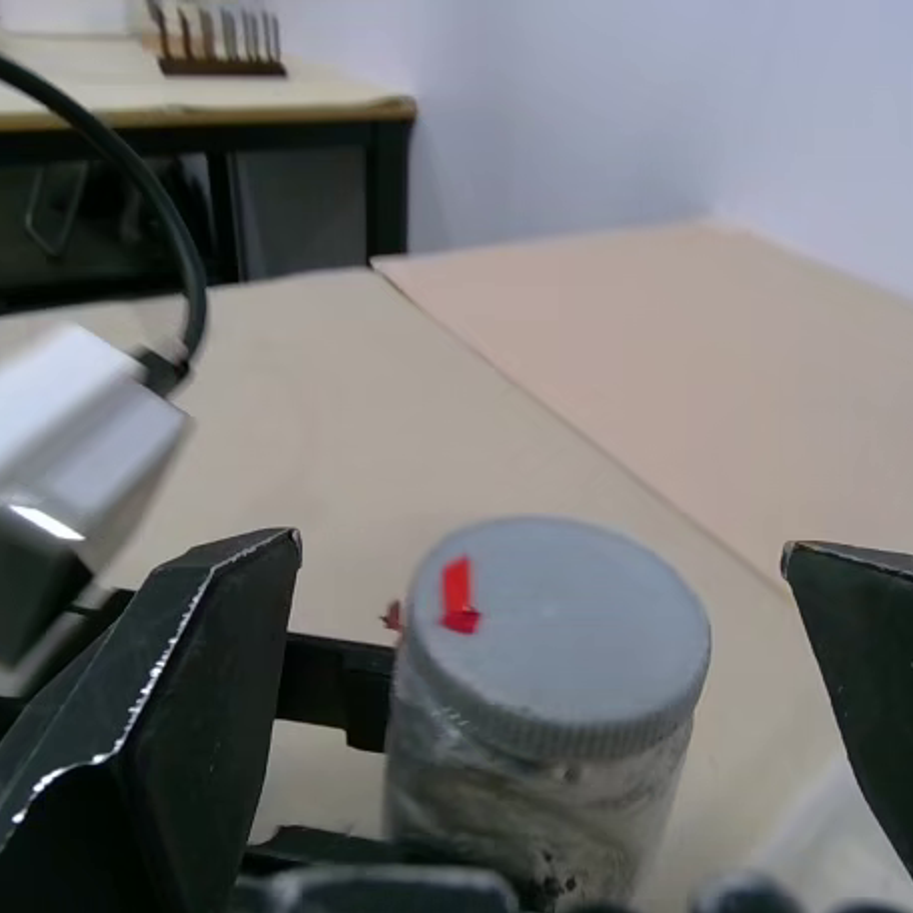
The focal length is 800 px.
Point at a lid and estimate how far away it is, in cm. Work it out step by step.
Pixel: (557, 609)
Opposite edges: (407, 637), (707, 637)
Size in the image = 707 - 407 = 300 px
Real size: about 5.2 cm
Depth = focal length * real size / size in the image = 800 * 5.2 / 300 = 13.9 cm
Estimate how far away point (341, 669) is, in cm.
17.2
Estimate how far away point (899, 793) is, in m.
0.079
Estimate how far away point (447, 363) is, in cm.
51.9
